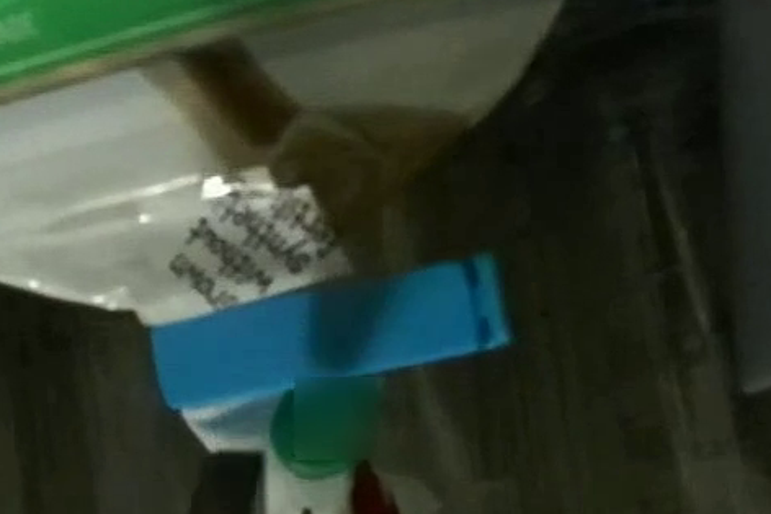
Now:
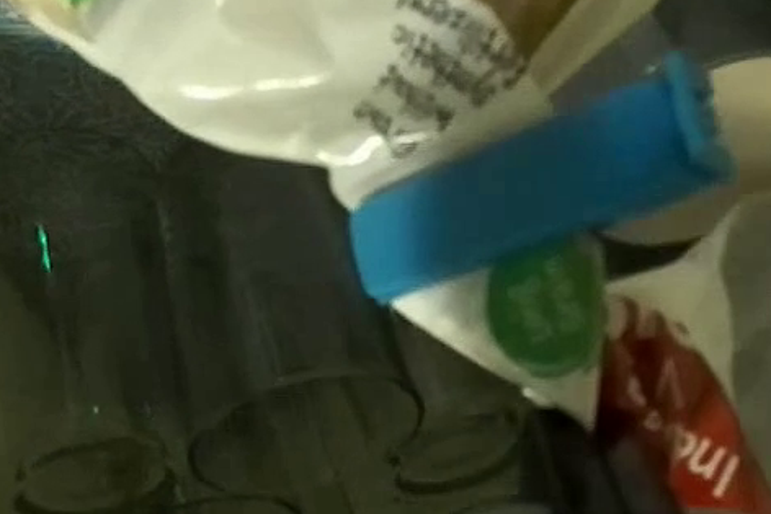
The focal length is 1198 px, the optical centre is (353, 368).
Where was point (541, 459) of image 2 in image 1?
on the gripper
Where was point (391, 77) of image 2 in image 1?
moved
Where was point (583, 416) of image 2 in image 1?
on the gripper
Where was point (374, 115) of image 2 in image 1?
moved
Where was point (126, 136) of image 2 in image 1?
out of view
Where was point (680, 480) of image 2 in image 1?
on the gripper
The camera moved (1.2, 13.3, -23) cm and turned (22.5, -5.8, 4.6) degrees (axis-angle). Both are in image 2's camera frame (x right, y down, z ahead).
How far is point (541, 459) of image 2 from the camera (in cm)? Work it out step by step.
In image 1: it moves with the camera, so can't triangulate
Depth ≈ 15.4 cm
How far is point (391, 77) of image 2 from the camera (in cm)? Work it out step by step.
In image 1: it moved, so can't triangulate
Depth ≈ 14.0 cm
